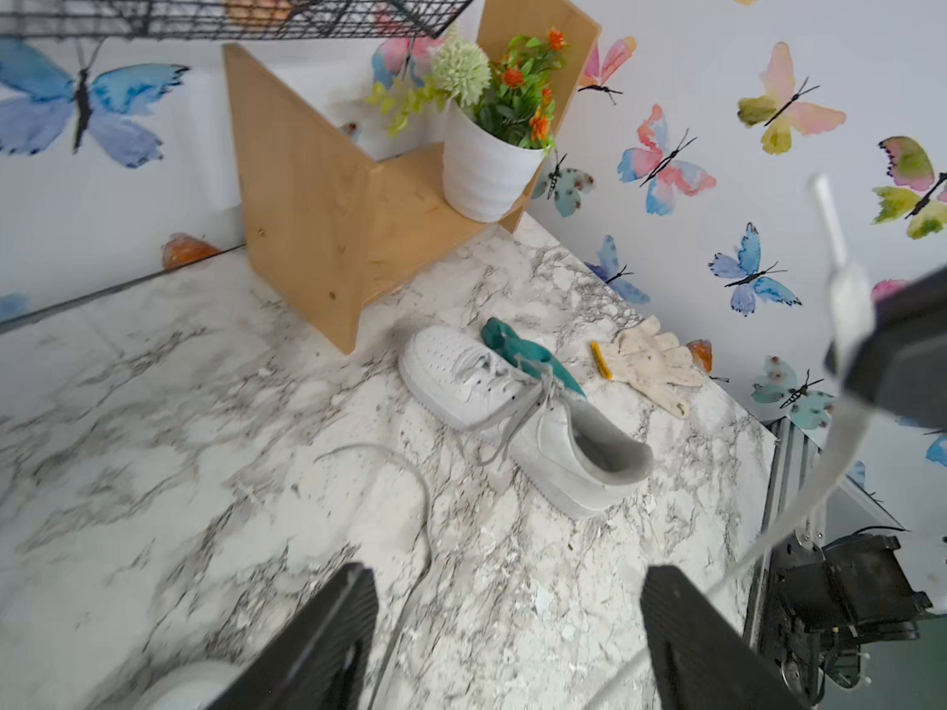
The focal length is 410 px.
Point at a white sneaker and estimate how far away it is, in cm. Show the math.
Pixel: (585, 464)
Endpoints: (417, 332), (625, 496)
Size in pixels = sqrt((625 - 417)**2 + (496 - 332)**2) = 265 px
True size ~ 26.3 cm
Distance = focal length * true size / size in pixels = 410 * 26.3 / 265 = 40.7 cm
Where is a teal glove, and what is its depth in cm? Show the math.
Pixel: (500, 337)
Endpoints: (483, 327), (582, 390)
Size in pixels = sqrt((582 - 483)**2 + (390 - 327)**2) = 117 px
True size ~ 14.9 cm
Distance = focal length * true size / size in pixels = 410 * 14.9 / 117 = 52.2 cm
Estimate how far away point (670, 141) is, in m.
0.643
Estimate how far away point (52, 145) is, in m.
0.312
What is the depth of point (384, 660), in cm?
32.6
